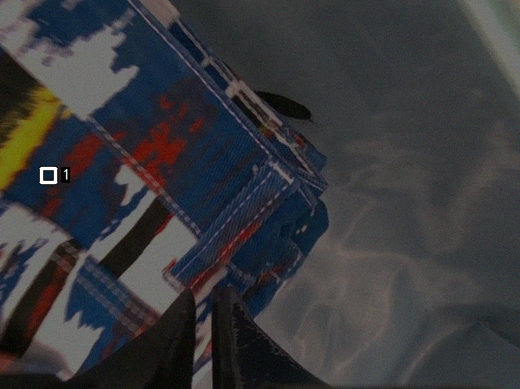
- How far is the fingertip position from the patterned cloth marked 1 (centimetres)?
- 6.9 cm.
